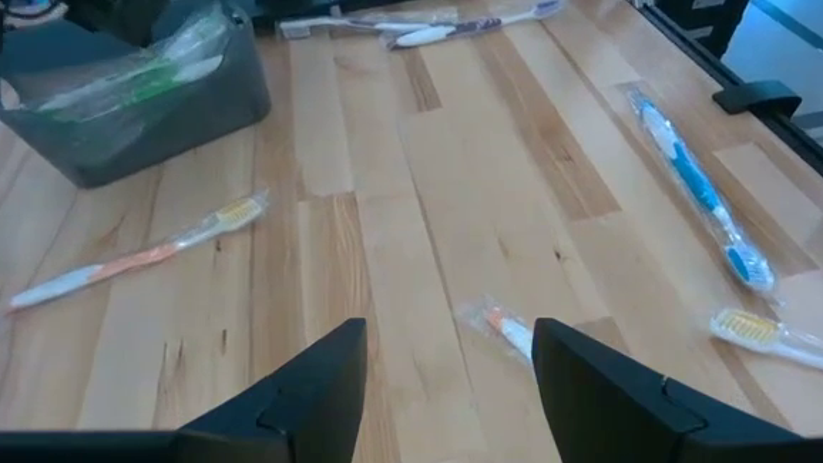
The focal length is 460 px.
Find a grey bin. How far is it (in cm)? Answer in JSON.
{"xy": [221, 103], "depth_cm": 38.9}
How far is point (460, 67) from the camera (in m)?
0.438
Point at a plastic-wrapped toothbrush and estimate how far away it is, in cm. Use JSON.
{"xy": [749, 265], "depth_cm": 26.2}
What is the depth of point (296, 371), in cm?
7.5
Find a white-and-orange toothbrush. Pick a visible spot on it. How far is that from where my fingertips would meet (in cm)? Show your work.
Where the fingertips would meet: pixel (458, 338), depth ≈ 11.0 cm
White-and-orange toothbrush: pixel (244, 211), depth ≈ 32.4 cm
Ahead = object depth - fingertip depth = 32.4 - 11.0 = 21.4 cm
Right of the fingertips ≈ -13.1 cm
Down from the fingertips ≈ -5.2 cm
Distance = √(ahead² + right² + down²) = √(21.4² + (-13.1)² + (-5.2)²) = 25.6 cm
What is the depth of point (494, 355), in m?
0.258
